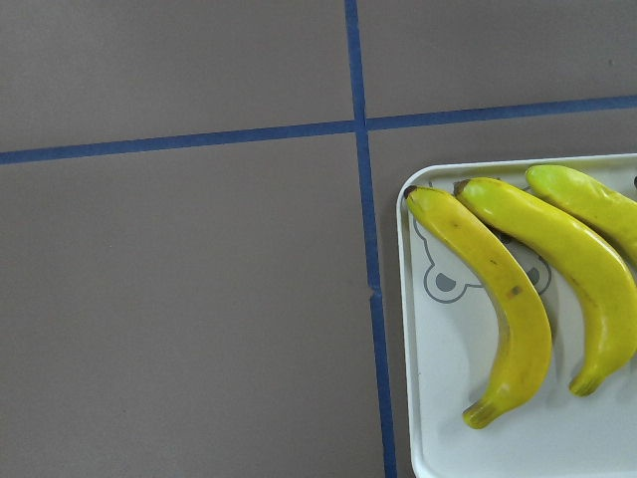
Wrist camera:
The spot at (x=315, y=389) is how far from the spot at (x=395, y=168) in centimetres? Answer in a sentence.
I get 19.1 cm.

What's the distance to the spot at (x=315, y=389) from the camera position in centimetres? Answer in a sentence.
I'd say 37.8 cm.

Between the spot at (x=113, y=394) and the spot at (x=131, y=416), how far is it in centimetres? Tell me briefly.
Around 2.3 cm.

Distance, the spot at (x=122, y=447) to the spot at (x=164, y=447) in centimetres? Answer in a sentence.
It's about 3.5 cm.

